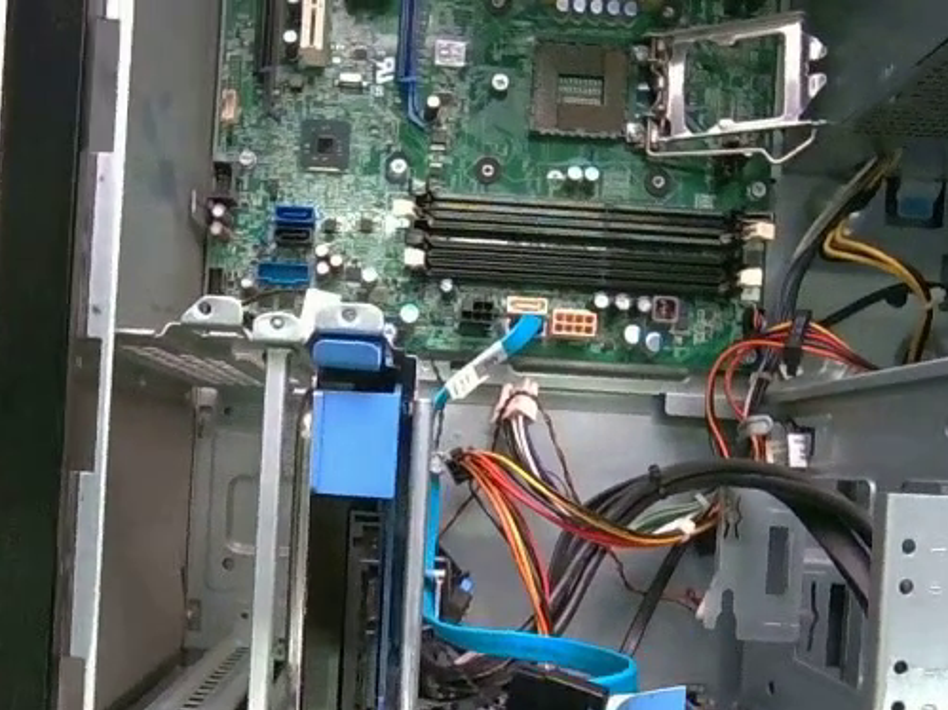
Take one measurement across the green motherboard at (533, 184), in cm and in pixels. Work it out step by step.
Physical size ≈ 24.8 cm
Endpoints: (213, 184), (770, 184)
Apparent size = 770 − 213 = 557 px
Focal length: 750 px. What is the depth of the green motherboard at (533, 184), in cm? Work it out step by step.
Distance from the camera = focal length × physical size / apparent size = 750 × 24.8 / 557 = 33.4 cm
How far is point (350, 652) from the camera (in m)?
0.20
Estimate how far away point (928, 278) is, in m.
0.34
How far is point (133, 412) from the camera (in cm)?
26.5
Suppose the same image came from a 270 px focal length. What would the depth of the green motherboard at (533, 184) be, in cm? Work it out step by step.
Distance from the camera = focal length × physical size / apparent size = 270 × 24.8 / 557 = 12.0 cm
